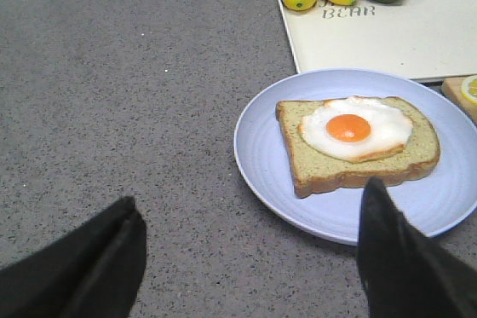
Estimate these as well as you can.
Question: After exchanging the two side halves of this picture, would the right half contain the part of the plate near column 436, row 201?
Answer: no

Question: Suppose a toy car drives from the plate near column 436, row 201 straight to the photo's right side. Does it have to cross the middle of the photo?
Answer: no

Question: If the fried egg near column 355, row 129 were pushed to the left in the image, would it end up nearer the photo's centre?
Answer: yes

